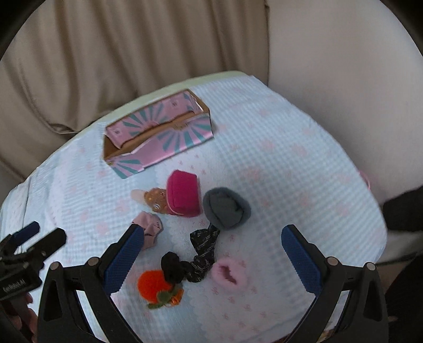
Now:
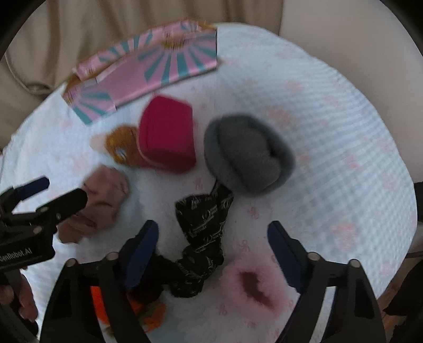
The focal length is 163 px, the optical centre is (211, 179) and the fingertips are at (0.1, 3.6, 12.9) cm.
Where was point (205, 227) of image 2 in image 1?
[204, 244]
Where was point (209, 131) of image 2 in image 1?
[205, 198]
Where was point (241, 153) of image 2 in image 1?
[220, 210]
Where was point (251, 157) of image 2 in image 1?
[225, 212]
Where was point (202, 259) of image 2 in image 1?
[203, 260]
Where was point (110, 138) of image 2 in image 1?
[148, 196]
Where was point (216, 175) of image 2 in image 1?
[209, 220]
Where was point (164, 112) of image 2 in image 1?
[180, 183]
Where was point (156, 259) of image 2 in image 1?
[180, 262]
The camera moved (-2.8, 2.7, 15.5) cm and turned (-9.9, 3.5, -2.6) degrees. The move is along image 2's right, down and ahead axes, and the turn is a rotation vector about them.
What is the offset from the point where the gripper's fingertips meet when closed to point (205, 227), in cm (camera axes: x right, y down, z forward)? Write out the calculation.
Same point in image 1: (204, 244)
Lens distortion: too large to triangulate
Estimated depth ≈ 13.4 cm
Right of the camera ≈ -0.5 cm
Down from the camera ≈ 4.1 cm
From the fingertips = (right, down, depth) − fingertips = (-0.5, 4.1, 13.4) − (0.1, 3.6, 12.9) = (-0.6, 0.5, 0.5) cm
Is that point where the fingertips would close? yes
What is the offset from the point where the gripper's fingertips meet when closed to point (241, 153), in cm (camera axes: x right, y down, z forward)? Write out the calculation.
Same point in image 1: (220, 210)
Lens distortion: small
With the camera's turn undone = (220, 210) rotated by (9.9, -3.5, 2.6) degrees = (209, 182)
Shift in x = 209 − 241 = -32 px
Pixels from centre = 209 − 211 = -2 px
Depth = (focal length × move right − pixels from centre × move ahead) / shift = (163 × (-2.8) − (-2) × 15.5) / (-32) = (-456.4 − (-31)) / (-32) = -425.4 / (-32) = 13.3 cm
Right of the camera = (x − centre x) × depth / focal length = (241 − 211) × 13.3 / 163 = 2.4 cm
Down from the camera = (y − centre y) × depth / focal length = (153 − 179) × 13.3 / 163 = -2.1 cm
From the fingertips = (right, down, depth) − fingertips = (2.4, -2.1, 13.3) − (0.1, 3.6, 12.9) = (2.3, -5.7, 0.4) cm
Is that point where the fingertips would close? no
